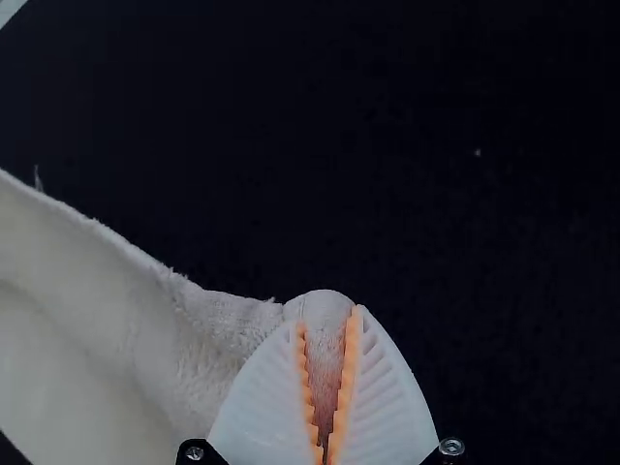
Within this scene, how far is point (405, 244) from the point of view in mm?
283

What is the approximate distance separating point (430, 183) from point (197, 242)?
0.462 feet

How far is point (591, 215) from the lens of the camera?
0.265 metres

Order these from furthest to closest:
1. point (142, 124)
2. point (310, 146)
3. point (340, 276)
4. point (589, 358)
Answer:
point (142, 124), point (310, 146), point (340, 276), point (589, 358)

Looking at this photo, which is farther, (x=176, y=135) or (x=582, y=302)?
(x=176, y=135)

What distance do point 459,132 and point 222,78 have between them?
17.8cm

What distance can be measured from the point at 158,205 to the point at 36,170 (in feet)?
0.480

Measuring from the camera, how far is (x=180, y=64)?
39.3cm

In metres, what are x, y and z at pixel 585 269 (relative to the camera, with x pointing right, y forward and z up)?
(0.142, 0.251, -0.015)

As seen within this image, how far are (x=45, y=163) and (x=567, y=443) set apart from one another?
1.380 feet

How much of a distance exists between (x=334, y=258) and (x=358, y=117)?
0.322 ft

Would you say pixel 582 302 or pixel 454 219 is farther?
pixel 454 219

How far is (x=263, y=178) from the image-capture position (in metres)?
0.327

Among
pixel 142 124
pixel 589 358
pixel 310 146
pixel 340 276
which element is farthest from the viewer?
pixel 142 124

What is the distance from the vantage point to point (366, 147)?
0.319 m

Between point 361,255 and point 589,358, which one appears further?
point 361,255

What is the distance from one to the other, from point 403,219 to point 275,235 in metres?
0.072

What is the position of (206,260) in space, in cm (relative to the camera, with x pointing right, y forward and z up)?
(-6.4, 30.7, -1.0)

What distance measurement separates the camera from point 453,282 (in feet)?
0.871

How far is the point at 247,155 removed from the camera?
33.9cm

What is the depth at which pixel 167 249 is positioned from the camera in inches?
12.50

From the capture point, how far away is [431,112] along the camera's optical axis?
0.319 meters

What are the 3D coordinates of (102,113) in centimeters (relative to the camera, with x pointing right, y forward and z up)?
(-17.6, 39.5, 10.5)
